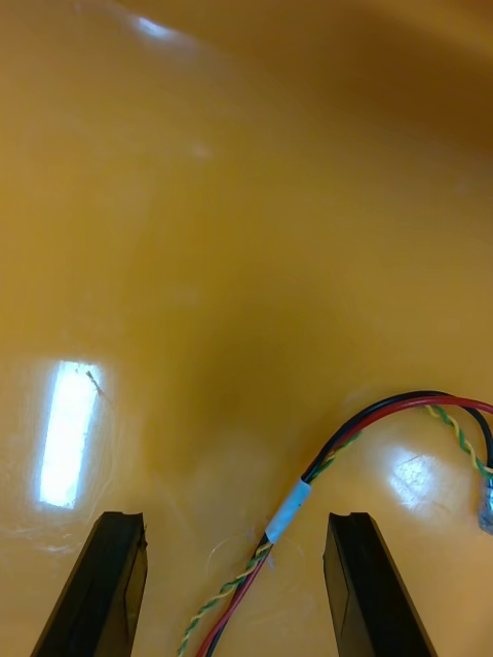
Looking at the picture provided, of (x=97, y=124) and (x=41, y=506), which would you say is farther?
(x=41, y=506)

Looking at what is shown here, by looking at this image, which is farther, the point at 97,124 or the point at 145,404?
the point at 145,404

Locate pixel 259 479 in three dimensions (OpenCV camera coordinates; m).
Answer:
(0.006, 0.044, 0.117)

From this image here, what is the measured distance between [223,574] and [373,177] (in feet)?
0.409

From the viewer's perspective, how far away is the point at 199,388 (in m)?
0.107

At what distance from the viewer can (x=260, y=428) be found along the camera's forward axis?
111mm

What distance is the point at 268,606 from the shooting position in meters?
0.135

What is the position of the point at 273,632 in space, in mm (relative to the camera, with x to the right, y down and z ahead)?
(13, 106, 139)

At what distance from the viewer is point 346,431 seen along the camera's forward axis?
0.369 ft

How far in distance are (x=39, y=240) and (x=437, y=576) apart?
0.157 m

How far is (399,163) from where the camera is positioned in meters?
0.089

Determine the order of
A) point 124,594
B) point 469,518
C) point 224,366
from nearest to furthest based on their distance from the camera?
point 124,594 → point 224,366 → point 469,518

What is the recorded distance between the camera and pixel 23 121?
0.084 metres

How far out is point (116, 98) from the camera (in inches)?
3.27

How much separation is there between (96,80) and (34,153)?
0.066ft

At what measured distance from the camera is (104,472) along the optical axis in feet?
0.376

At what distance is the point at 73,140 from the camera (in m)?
0.085

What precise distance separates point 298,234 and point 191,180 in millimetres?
27

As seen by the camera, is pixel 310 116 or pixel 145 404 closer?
pixel 310 116

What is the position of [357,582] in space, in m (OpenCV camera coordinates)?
(0.024, 0.050, 0.079)

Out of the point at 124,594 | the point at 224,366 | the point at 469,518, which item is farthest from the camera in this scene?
the point at 469,518

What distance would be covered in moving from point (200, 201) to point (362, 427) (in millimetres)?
74

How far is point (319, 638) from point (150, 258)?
143 mm
